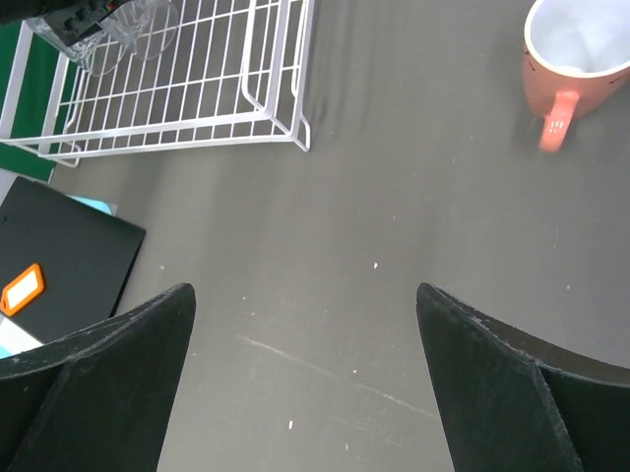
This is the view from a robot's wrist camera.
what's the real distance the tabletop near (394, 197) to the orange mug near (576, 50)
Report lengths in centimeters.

The distance is about 19.4 cm.

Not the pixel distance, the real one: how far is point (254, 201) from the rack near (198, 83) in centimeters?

About 19.2 cm, straight-line.

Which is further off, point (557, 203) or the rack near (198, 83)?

The rack near (198, 83) sits farther back.

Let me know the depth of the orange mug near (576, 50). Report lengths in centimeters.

The camera is 31.8 cm from the orange mug near (576, 50).

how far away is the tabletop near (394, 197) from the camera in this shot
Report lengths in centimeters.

39.5 cm or so.

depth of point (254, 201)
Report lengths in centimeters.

Its depth is about 45.7 cm.

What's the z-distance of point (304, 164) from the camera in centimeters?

The camera is 44.0 cm from point (304, 164).

